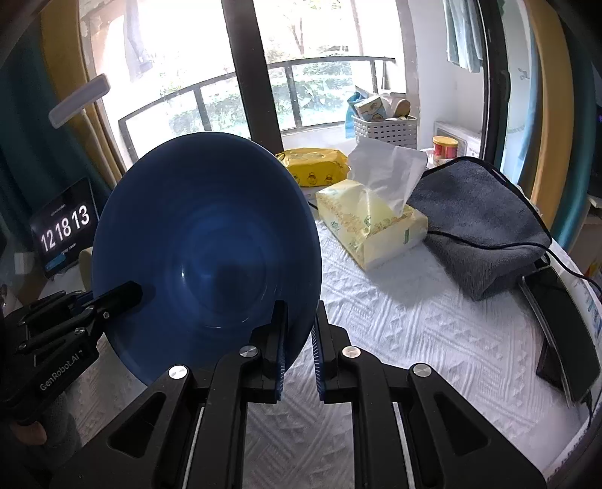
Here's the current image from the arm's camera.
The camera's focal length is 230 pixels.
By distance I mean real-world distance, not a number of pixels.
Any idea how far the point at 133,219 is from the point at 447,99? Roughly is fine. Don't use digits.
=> one hundred inches
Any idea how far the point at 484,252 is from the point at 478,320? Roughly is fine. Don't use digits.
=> three inches
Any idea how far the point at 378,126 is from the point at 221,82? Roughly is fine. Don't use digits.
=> sixty-eight inches
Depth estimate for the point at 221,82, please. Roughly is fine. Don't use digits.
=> fifty-seven inches
